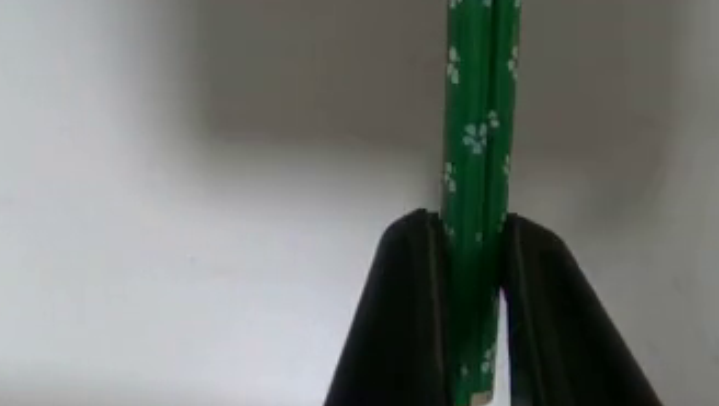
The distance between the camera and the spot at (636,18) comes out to 13 centimeters.
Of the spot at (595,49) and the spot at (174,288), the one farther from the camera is the spot at (174,288).
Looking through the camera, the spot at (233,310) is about 17 centimeters away.
